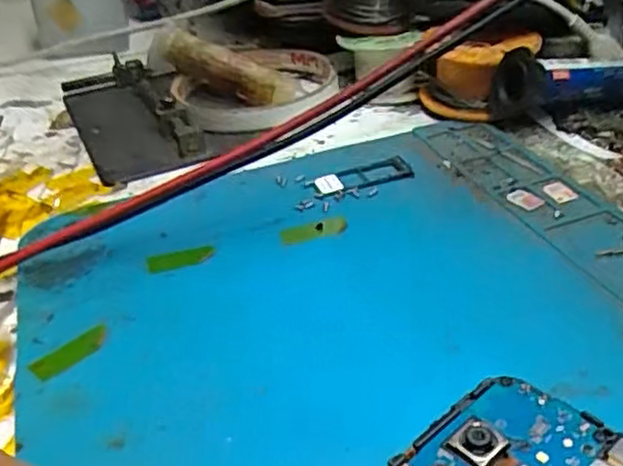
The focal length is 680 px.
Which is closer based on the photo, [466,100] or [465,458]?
[465,458]

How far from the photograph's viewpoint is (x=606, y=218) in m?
0.227

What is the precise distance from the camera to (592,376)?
0.170 m

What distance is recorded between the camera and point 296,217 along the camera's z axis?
24.8 centimetres

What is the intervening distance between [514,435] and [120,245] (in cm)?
15.0

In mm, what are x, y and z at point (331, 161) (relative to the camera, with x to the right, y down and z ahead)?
(8, -30, 280)

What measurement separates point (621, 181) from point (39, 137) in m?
0.266

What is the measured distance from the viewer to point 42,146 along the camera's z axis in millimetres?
327

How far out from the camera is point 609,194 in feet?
0.798

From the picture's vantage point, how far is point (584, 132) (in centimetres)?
28.1

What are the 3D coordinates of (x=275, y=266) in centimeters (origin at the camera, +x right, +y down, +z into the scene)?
(-1.2, 1.1, 23.4)

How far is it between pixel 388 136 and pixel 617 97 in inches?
4.02

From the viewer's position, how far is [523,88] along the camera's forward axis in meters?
0.278

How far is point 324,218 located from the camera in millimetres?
245

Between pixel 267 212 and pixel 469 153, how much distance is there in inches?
3.49

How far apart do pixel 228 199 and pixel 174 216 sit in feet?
0.075

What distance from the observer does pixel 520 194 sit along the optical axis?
24.7 cm

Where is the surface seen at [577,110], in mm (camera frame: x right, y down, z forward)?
(115, -53, 285)

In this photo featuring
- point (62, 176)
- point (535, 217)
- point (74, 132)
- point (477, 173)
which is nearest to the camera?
point (535, 217)

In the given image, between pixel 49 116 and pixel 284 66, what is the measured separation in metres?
0.126

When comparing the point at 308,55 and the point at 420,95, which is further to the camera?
the point at 308,55

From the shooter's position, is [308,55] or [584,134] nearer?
[584,134]

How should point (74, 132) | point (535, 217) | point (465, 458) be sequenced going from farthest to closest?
point (74, 132), point (535, 217), point (465, 458)
